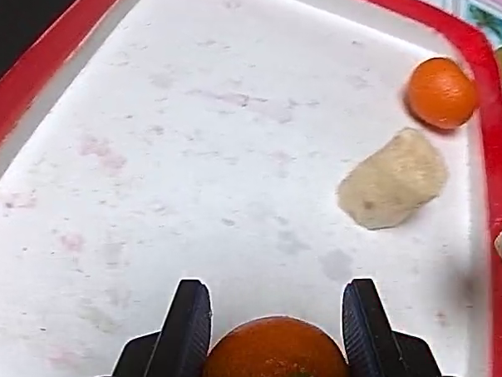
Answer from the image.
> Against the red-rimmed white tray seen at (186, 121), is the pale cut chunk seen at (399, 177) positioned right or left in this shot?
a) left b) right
b
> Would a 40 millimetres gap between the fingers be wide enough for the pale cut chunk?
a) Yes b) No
a
